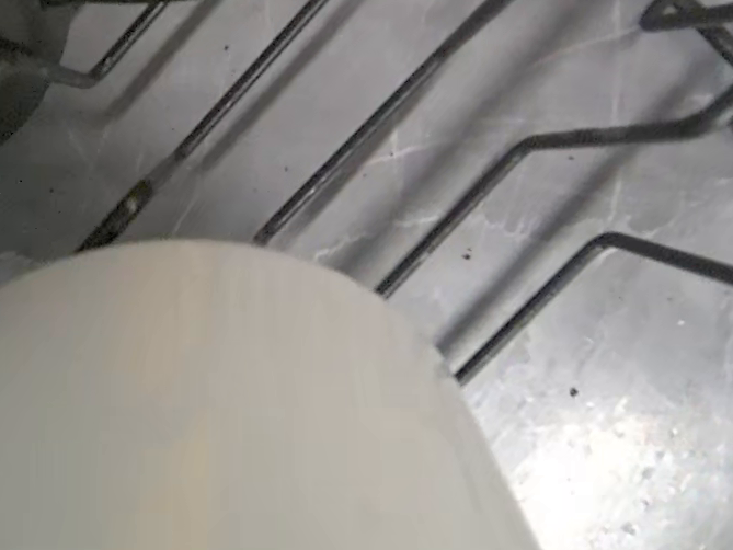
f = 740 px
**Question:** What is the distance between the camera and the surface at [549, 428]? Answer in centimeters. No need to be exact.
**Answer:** 20

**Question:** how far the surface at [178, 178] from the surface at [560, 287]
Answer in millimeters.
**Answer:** 96

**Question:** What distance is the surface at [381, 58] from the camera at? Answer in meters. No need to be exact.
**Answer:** 0.18

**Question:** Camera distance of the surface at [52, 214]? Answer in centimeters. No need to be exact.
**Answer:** 17

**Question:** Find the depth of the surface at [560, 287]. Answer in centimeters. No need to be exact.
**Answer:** 19

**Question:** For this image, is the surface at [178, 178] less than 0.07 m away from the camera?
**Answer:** No

